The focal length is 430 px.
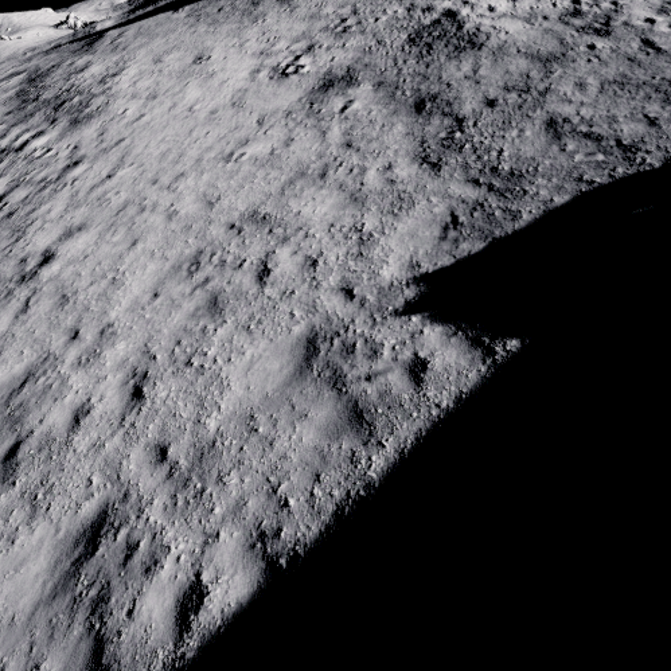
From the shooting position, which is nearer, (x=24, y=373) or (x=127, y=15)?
(x=24, y=373)

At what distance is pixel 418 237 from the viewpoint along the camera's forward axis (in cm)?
871

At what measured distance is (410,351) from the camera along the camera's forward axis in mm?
6772

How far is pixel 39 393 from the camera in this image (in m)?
8.31

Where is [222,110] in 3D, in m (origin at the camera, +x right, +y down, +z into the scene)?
(-4.01, -8.06, 15.35)

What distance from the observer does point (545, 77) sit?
1187 cm

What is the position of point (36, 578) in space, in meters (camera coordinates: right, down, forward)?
(-3.90, 3.18, 5.92)

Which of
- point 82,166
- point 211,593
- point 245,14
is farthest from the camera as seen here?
point 245,14

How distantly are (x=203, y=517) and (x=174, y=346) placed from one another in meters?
3.51

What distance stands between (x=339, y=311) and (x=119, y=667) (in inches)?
220

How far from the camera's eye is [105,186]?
44.1 feet

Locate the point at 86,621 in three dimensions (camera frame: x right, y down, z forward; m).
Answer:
(-2.94, 3.39, 5.34)

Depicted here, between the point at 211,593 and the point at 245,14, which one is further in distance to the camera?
the point at 245,14

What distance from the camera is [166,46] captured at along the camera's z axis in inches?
885

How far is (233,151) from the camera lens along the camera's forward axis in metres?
13.1

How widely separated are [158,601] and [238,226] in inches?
306

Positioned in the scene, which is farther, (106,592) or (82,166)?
(82,166)

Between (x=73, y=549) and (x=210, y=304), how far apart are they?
15.1 feet

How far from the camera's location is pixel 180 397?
7.41 metres

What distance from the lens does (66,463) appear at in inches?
278

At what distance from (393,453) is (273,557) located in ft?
6.22

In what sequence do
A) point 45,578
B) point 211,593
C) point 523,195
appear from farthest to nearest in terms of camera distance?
1. point 523,195
2. point 45,578
3. point 211,593

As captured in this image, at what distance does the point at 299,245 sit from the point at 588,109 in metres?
7.96
